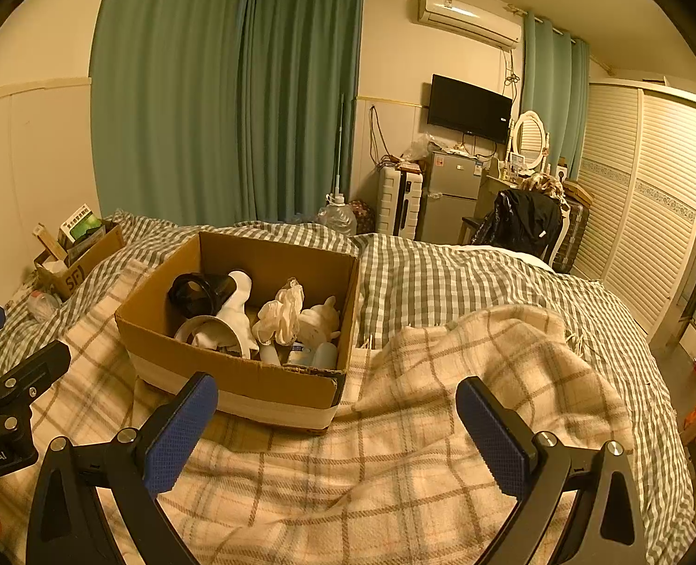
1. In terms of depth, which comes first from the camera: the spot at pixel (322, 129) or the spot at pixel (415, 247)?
spot at pixel (415, 247)
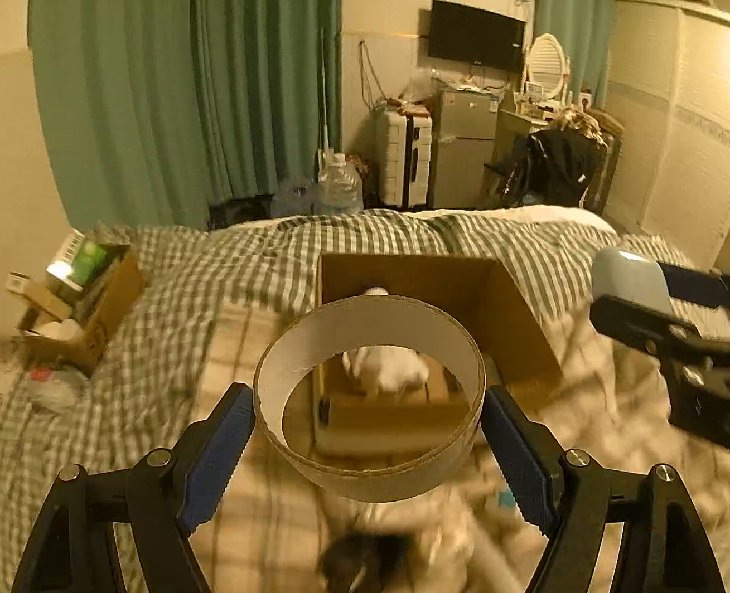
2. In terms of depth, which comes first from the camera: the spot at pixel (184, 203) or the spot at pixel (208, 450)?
spot at pixel (208, 450)
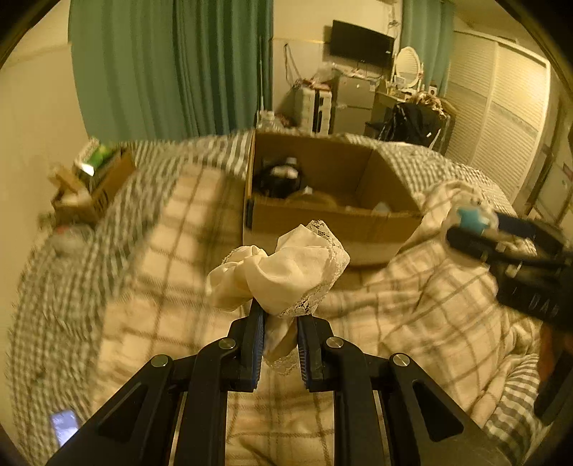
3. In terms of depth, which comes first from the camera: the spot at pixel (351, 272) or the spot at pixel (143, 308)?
spot at pixel (143, 308)
